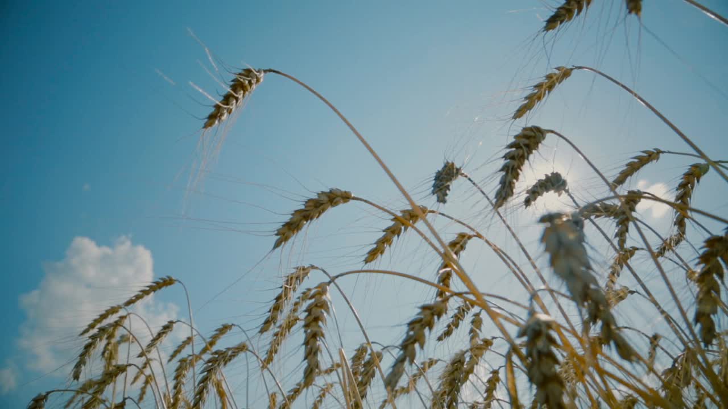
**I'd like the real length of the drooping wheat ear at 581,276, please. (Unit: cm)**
7.8 cm

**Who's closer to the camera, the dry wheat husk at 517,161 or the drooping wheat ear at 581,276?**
the drooping wheat ear

